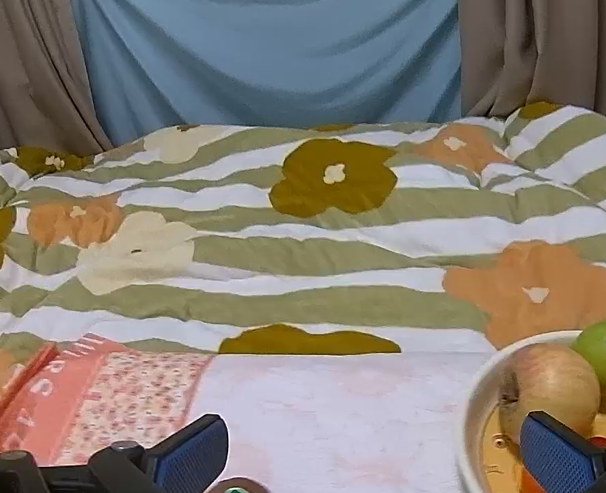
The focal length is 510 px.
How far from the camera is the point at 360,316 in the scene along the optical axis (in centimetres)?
72.2

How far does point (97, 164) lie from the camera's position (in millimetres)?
1413

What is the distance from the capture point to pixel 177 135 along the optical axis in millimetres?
1325

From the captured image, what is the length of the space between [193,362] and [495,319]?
440mm

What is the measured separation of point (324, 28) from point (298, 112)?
0.274 metres

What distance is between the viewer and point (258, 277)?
0.842 m

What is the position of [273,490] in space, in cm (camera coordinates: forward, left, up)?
(32.0, 2.4, -16.5)

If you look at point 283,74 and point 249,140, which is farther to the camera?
point 283,74

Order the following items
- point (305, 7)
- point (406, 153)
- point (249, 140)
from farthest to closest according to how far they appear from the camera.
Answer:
point (305, 7), point (249, 140), point (406, 153)

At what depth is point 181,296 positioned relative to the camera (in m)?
0.843

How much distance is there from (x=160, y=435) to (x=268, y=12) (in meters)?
1.328

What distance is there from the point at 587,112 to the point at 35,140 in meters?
1.599

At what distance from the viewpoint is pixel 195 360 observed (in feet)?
1.469

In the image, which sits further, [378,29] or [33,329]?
[378,29]

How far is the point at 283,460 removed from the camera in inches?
13.41

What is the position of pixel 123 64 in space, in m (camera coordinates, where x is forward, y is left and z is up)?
(1.514, 0.592, 0.594)

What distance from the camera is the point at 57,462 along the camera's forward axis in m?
0.359

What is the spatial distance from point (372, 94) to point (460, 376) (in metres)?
1.255

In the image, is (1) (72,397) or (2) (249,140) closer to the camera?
(1) (72,397)

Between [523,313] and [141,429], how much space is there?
0.538 m

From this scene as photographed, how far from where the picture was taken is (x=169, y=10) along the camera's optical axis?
4.636 ft

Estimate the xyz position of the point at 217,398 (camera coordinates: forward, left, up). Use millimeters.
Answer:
(398, 71, -121)

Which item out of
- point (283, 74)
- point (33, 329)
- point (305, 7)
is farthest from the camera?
point (283, 74)
